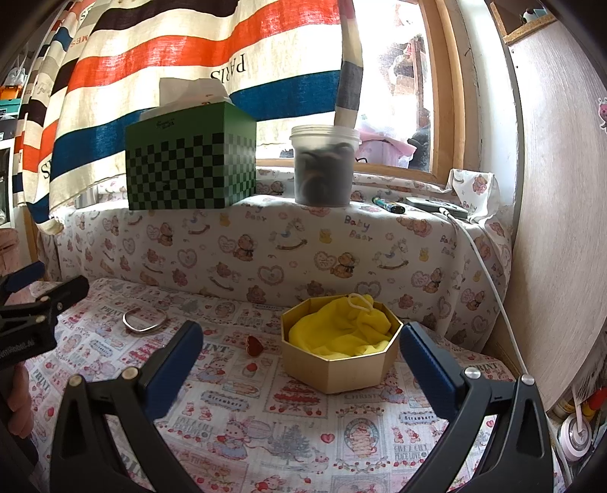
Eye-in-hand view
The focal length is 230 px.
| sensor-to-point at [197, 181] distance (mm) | 254 |
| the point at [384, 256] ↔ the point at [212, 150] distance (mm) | 246 |
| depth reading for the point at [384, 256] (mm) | 278 |
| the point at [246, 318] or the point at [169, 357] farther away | point at [246, 318] |
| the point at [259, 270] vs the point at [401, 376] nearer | point at [401, 376] |
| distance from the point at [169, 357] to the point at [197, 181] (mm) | 238 |
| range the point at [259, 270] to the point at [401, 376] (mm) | 220 |
